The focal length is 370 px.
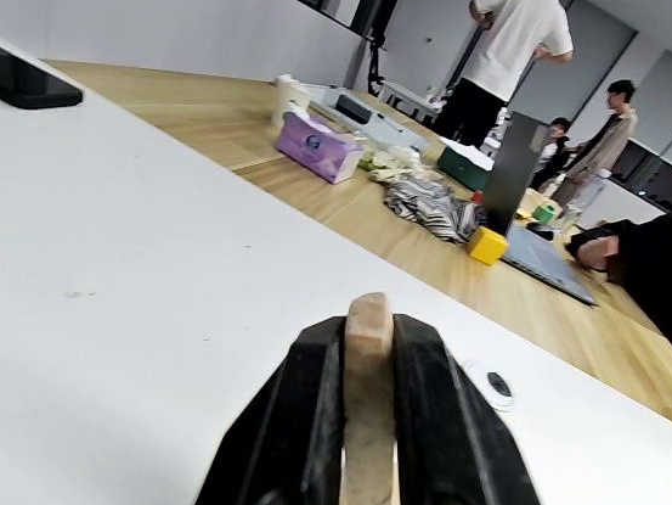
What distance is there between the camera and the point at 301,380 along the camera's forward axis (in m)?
0.07

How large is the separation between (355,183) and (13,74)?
0.46 m

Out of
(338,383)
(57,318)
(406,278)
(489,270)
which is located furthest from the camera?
(489,270)

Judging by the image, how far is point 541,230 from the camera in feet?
3.21

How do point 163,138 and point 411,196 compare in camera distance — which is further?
point 411,196

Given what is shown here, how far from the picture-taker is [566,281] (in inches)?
28.26

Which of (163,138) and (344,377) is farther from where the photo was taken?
(163,138)

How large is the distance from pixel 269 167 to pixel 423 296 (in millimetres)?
304

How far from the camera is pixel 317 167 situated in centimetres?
62.8

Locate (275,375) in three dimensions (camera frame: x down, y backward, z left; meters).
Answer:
(0.024, -0.072, 0.012)

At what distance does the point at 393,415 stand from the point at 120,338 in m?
0.21

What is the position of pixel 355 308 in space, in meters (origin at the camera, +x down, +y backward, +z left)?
(0.014, -0.089, -0.005)

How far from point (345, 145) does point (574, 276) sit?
1.909 ft

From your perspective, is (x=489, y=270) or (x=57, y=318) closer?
(x=57, y=318)

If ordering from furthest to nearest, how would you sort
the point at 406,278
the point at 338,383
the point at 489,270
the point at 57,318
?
1. the point at 489,270
2. the point at 406,278
3. the point at 57,318
4. the point at 338,383

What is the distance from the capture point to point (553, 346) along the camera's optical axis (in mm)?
482

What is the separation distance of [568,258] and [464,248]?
0.43 metres

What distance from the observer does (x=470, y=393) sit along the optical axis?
0.06 metres

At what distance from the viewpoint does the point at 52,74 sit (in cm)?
47.2

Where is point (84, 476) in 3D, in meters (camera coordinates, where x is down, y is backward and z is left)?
(0.103, -0.167, 0.116)

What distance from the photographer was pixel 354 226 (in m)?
0.53

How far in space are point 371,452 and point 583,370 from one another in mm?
510

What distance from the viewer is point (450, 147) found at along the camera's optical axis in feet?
3.62
